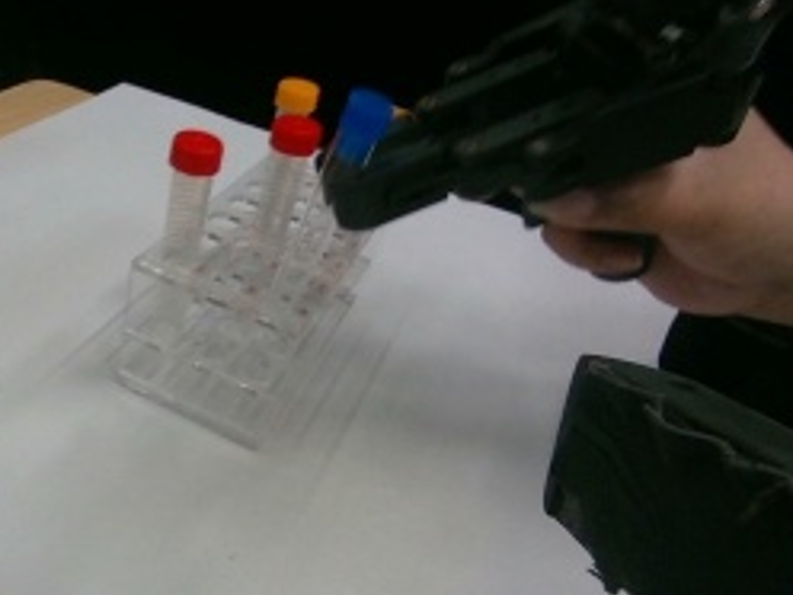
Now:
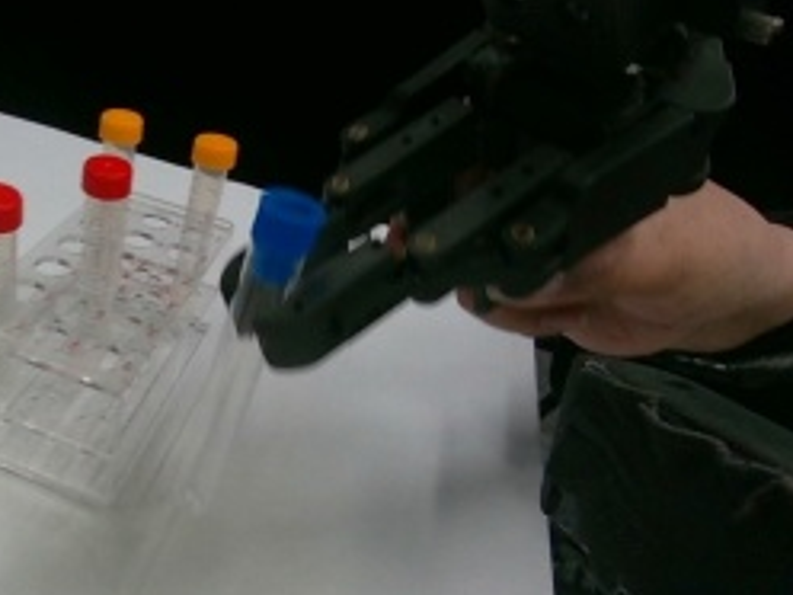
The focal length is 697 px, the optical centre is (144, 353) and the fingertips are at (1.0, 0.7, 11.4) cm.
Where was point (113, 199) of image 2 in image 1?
[298, 156]
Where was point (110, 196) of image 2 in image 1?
[296, 152]
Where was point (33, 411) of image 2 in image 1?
[201, 348]
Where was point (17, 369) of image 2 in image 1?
[190, 308]
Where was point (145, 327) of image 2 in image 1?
[314, 280]
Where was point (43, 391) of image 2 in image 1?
[213, 330]
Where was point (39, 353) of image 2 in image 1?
[219, 292]
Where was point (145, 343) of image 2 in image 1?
[315, 294]
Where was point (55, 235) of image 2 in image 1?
[229, 193]
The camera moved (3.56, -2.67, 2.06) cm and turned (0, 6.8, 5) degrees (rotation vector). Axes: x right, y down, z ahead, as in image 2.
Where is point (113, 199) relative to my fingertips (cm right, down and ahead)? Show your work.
In image 1: (298, 156)
Lens distortion: small
Without the rotation = (298, 156) rotated by (0, -6.8, -5) degrees = (196, 151)
Parallax in x = 196 - 113 = 83 px
Pixels from centre = 196 - 144 = 52 px
Depth = (focal length × move right - pixels from centre × move ahead) / parallax = (697 × 3.56 - 52 × 2.06) / 83 = (2481.32 - 107.12) / 83 = 2374.2 / 83 = 28.6 cm
Right of the camera = (x - centre x) × depth / focal length = (113 - 144) × 28.6 / 697 = -1.3 cm
Down from the camera = (y - centre y) × depth / focal length = (199 - 353) × 28.6 / 697 = -6.3 cm
Offset = (right, down, depth) - fingertips = (-1.3, -6.3, 28.6) - (1.0, 0.7, 11.4) = (-2.3, -7.0, 17.2) cm
Between the fingers? no
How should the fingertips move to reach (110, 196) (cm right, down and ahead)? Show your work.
In image 1: (296, 152)
Lens distortion: small
Without the rotation = (296, 152) rotated by (0, -6.8, -5) degrees = (194, 147)
Parallax in x = 194 - 110 = 84 px
Pixels from centre = 194 - 144 = 50 px
Depth = (focal length × move right - pixels from centre × move ahead) / parallax = (697 × 3.56 - 50 × 2.06) / 84 = (2481.32 - 103) / 84 = 2378.32 / 84 = 28.3 cm
Right of the camera = (x - centre x) × depth / focal length = (110 - 144) × 28.3 / 697 = -1.4 cm
Down from the camera = (y - centre y) × depth / focal length = (196 - 353) × 28.3 / 697 = -6.4 cm
Offset = (right, down, depth) - fingertips = (-1.4, -6.4, 28.3) - (1.0, 0.7, 11.4) = (-2.4, -7.1, 16.9) cm
Between the fingers? no
